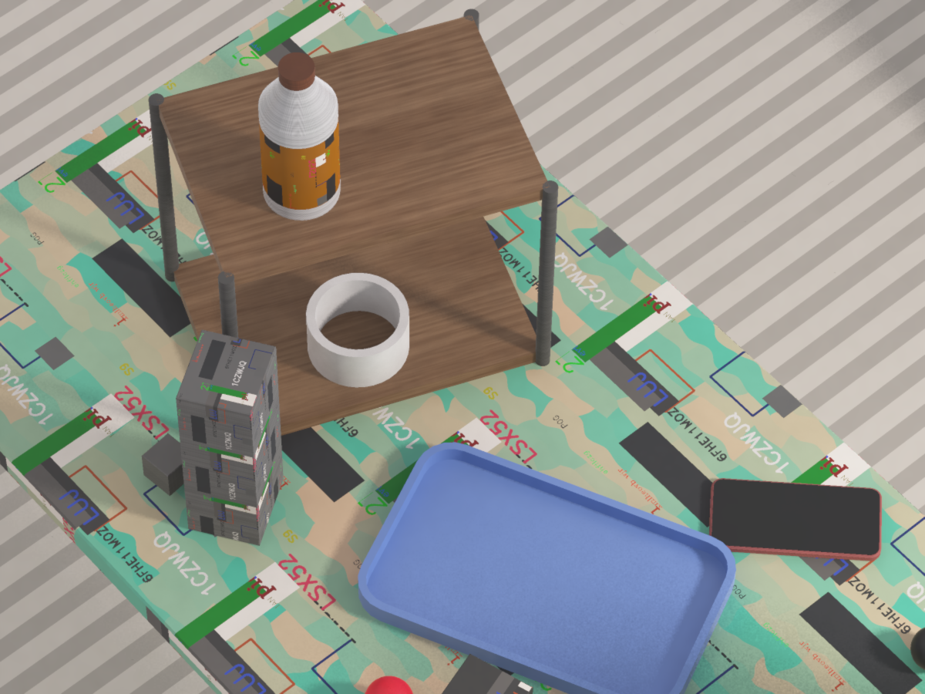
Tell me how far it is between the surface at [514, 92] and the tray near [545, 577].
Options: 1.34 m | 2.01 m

1.34 m

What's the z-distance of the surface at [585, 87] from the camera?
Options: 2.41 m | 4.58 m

4.58 m

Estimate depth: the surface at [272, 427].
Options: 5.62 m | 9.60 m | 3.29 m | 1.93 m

3.29 m

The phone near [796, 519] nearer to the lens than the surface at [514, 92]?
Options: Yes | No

Yes

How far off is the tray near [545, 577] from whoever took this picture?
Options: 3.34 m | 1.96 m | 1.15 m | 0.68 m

3.34 m

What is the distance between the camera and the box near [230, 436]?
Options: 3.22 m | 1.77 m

3.22 m

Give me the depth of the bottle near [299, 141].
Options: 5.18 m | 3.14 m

3.14 m

